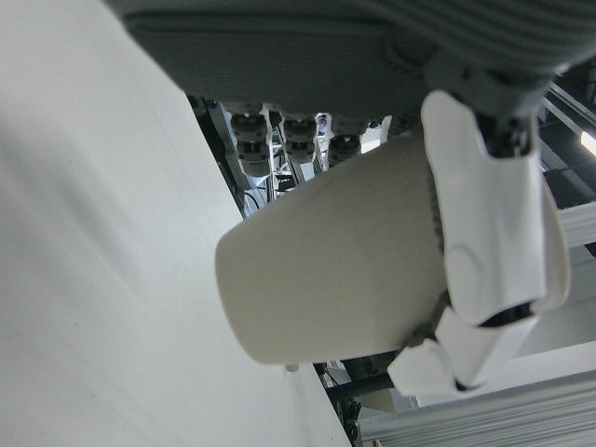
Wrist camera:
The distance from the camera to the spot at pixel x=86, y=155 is 11.8 inches.
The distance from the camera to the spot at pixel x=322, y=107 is 3.7 inches.
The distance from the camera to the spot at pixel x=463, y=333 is 3.5 inches.
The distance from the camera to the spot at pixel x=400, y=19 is 2.6 inches.
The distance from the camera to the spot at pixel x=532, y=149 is 2.8 inches.
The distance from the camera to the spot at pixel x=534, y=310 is 3.3 inches.
